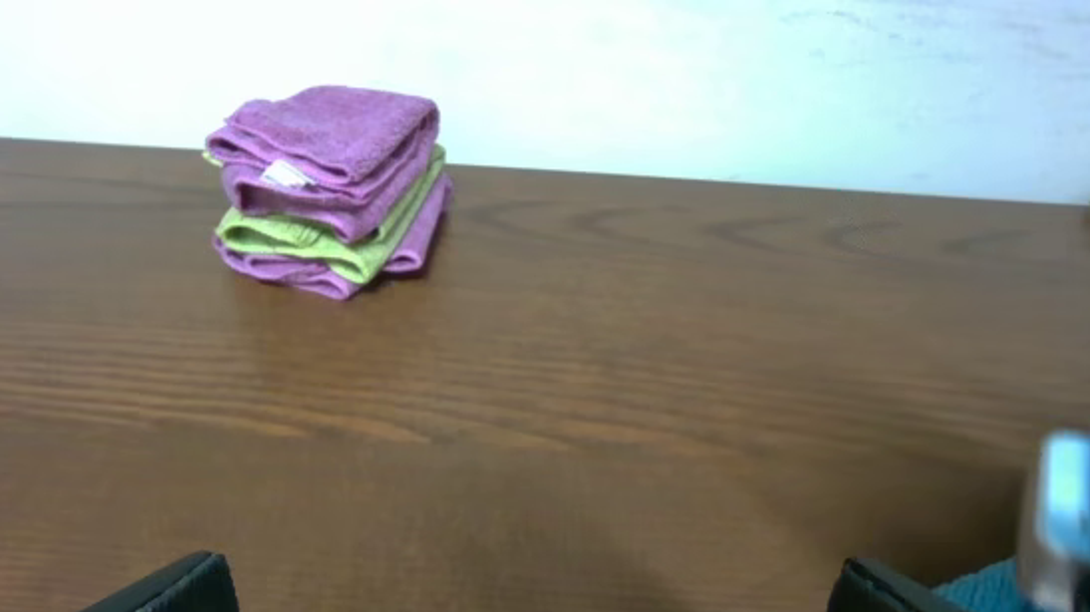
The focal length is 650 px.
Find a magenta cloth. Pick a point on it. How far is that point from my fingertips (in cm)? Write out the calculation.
Where the fingertips would meet: pixel (521, 588), depth ≈ 9.5 cm
Magenta cloth: pixel (351, 132), depth ≈ 39.8 cm
Ahead = object depth − fingertip depth = 39.8 − 9.5 = 30.3 cm
Right of the fingertips ≈ -10.8 cm
Down from the fingertips ≈ -17.4 cm
Total distance = √(ahead² + right² + down²) = √(30.3² + (-10.8)² + (-17.4)²) = 36.6 cm
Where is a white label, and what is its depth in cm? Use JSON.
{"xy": [279, 176], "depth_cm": 35.6}
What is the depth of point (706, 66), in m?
0.557
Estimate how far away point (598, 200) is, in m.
0.553
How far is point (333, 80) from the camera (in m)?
0.565
